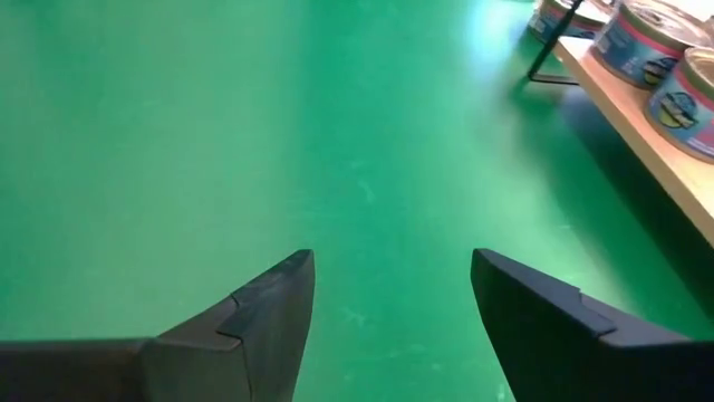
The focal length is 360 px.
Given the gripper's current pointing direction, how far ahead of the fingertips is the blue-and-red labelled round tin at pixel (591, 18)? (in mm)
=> 336 millimetres
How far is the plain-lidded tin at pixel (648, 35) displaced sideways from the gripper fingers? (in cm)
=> right 21.6 centimetres
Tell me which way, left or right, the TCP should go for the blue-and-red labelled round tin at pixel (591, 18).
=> right
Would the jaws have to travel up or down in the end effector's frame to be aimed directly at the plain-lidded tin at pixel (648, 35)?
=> up
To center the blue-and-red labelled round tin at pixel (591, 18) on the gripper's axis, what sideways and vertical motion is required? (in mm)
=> right 235 millimetres / up 105 millimetres
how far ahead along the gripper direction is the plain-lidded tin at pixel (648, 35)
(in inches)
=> 8.6 inches
